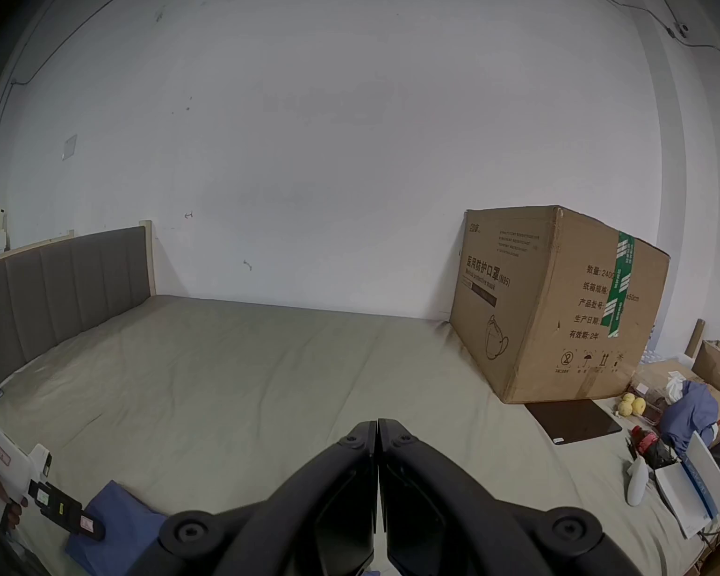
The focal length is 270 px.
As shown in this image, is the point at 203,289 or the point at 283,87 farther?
the point at 203,289

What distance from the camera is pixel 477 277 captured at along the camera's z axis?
867mm

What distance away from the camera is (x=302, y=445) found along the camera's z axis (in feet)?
1.353

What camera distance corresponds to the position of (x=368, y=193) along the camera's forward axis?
103.1 centimetres

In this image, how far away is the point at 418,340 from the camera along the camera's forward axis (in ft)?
2.955

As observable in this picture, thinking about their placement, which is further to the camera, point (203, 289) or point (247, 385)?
point (203, 289)

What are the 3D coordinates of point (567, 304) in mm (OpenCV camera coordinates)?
(472, 29, 483)

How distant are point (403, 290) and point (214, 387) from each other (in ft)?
2.687

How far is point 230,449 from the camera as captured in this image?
375mm

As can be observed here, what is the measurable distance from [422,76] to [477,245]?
2.535 feet

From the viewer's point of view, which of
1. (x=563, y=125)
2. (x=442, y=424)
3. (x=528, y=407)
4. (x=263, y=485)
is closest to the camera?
(x=263, y=485)

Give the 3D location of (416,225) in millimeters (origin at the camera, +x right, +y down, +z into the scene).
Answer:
(229, -260, 1054)

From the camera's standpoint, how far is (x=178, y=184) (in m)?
1.033

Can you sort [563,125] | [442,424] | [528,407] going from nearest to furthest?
[442,424] → [528,407] → [563,125]

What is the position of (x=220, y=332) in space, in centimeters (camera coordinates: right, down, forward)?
(-47.4, 14.1, 82.0)

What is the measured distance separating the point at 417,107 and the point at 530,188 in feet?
1.990

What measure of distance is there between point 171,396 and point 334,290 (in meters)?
0.769

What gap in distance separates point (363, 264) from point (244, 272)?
53.6 cm

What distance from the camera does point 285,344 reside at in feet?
2.576

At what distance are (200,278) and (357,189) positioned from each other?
83.8 centimetres

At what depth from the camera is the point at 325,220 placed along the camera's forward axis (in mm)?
1064

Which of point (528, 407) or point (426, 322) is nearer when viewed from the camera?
point (528, 407)

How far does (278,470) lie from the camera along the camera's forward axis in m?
0.351
